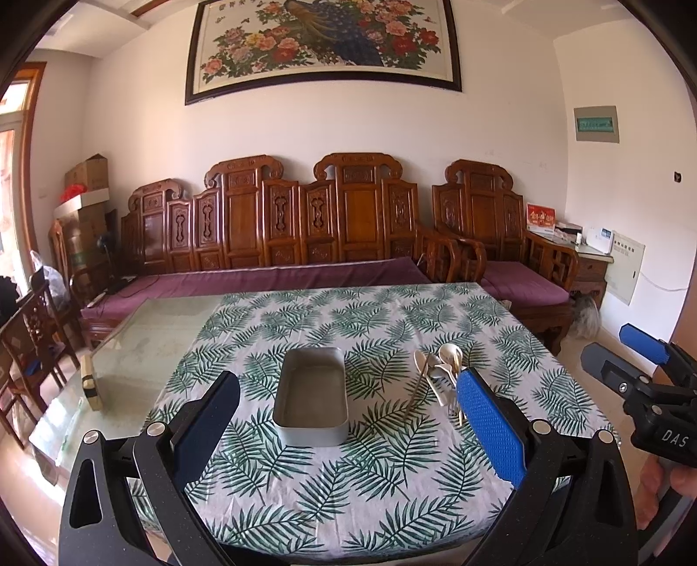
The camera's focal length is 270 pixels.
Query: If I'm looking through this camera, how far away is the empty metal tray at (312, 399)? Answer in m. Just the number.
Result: 0.48
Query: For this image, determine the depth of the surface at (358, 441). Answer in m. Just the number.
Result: 0.40
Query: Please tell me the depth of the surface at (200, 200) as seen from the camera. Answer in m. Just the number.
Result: 1.44
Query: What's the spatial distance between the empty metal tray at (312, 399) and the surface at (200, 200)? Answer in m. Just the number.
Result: 1.52
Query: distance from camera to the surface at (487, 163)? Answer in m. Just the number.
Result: 1.44
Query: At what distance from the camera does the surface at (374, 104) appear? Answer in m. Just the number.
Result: 1.31
